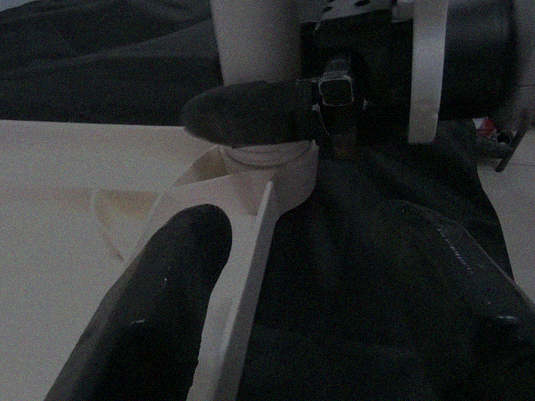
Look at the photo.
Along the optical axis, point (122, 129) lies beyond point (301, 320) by 3.2 centimeters.
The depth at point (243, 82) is 14.8 centimeters.
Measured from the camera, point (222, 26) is 14.1 centimeters away.
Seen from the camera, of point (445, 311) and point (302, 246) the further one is point (302, 246).
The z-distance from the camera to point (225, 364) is 11.3 centimeters.
